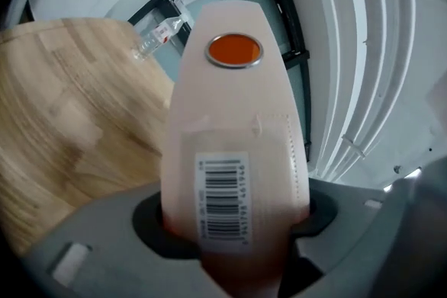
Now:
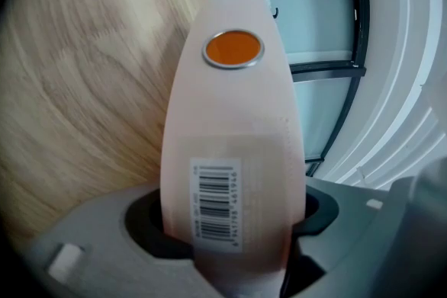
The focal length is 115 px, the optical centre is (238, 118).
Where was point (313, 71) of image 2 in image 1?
hidden
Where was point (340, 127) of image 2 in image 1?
[310, 109]
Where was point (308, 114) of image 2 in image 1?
hidden
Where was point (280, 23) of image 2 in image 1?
hidden
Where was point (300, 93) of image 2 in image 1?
hidden
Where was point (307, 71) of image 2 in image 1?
hidden
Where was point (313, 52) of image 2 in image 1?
hidden
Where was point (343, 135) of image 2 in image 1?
[316, 114]
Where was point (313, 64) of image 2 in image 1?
hidden
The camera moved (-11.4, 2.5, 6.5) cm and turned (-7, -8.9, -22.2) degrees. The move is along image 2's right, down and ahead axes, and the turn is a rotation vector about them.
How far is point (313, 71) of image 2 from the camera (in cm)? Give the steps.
Match in image 1: hidden, so can't triangulate
Estimated depth ≈ 78.5 cm
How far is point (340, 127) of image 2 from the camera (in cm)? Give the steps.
Match in image 1: (310, 109)
Lens distortion: too large to triangulate
Estimated depth ≈ 123.0 cm
